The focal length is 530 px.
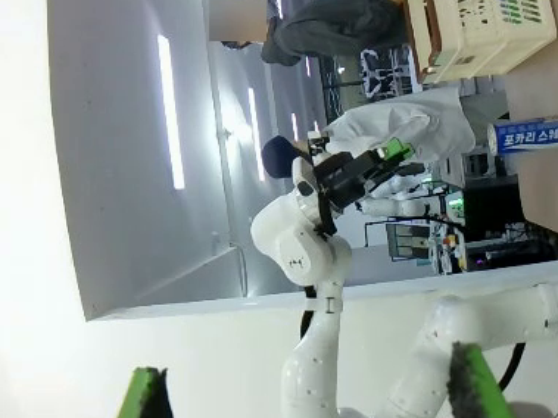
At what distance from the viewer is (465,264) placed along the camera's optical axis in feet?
8.711

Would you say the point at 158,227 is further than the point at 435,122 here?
Yes

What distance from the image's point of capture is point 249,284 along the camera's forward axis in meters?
4.074

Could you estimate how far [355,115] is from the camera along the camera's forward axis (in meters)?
1.981

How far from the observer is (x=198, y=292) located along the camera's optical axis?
3228mm

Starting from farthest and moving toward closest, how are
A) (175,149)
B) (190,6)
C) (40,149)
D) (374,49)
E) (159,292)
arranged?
(190,6), (175,149), (159,292), (40,149), (374,49)

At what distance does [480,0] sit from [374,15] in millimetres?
1089

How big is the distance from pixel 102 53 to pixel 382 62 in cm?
380.5

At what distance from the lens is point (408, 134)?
1.916 meters

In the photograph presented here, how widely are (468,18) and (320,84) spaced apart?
5769 mm

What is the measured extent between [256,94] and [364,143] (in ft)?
9.735

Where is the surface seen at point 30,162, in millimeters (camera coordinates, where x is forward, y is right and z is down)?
(2108, -1073, -200)

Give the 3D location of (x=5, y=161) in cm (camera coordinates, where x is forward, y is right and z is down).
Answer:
(213.1, -121.6, -21.3)

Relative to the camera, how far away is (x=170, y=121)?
3.173m

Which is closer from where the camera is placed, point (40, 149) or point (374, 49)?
point (374, 49)

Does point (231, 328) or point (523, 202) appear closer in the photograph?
point (523, 202)

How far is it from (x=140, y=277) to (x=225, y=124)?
1.692 m

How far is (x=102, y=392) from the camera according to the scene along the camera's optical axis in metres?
2.132

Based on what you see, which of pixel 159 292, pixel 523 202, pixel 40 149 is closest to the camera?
pixel 523 202

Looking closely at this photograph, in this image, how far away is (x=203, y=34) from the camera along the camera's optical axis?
3805mm

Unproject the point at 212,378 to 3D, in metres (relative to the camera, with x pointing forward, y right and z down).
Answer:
(2.022, -0.269, 0.673)

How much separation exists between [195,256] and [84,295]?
117.2cm

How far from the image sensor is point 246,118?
439.8 cm
